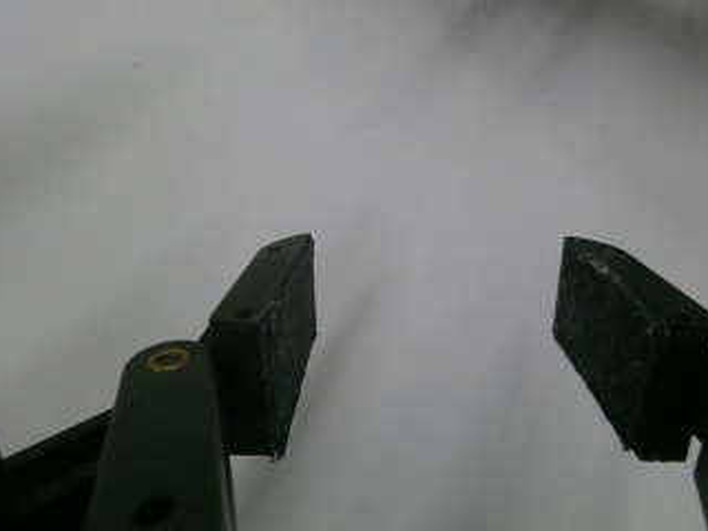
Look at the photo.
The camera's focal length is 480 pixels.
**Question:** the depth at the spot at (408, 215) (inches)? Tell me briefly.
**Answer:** The depth at the spot at (408, 215) is 7.1 inches.

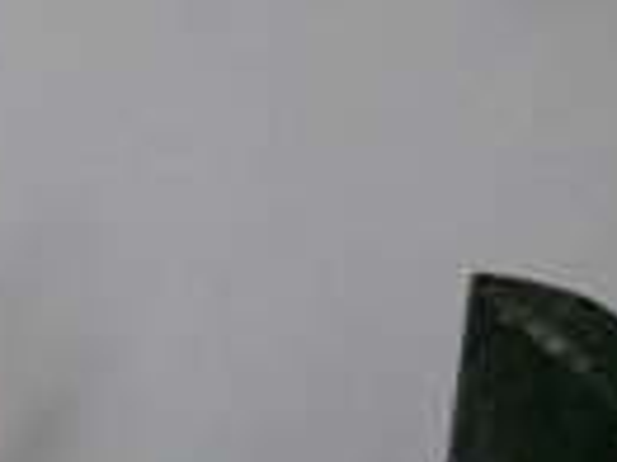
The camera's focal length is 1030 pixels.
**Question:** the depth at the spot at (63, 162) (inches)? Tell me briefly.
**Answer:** The depth at the spot at (63, 162) is 7.1 inches.

